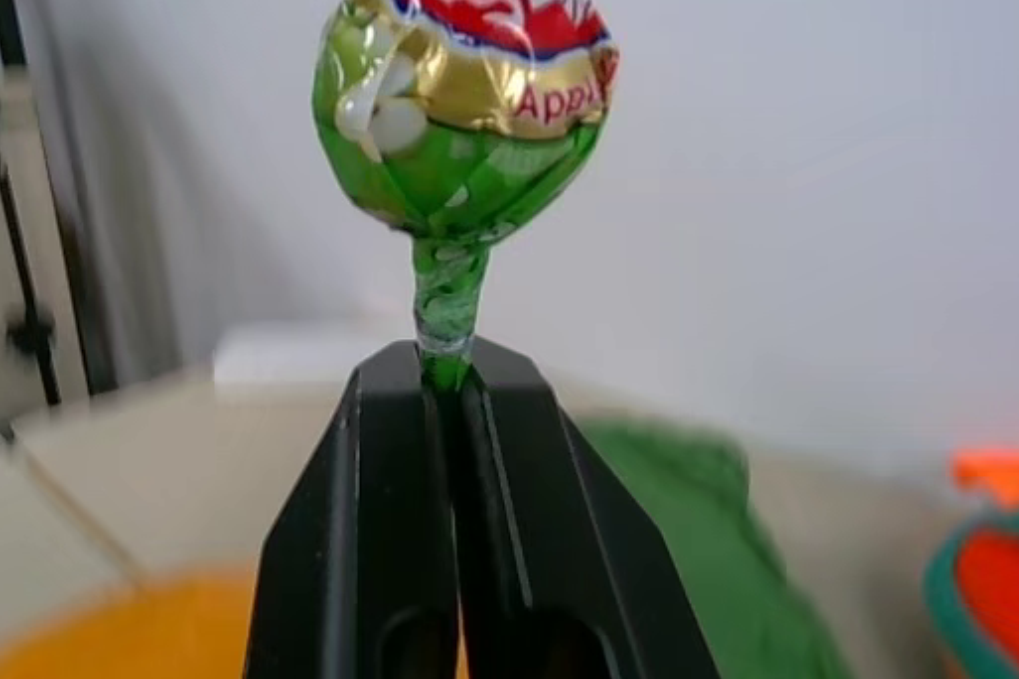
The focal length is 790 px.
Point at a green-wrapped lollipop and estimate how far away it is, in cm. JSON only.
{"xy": [461, 84], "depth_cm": 7.1}
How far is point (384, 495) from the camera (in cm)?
6.5
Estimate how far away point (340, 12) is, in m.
0.081
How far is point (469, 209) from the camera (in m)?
0.076
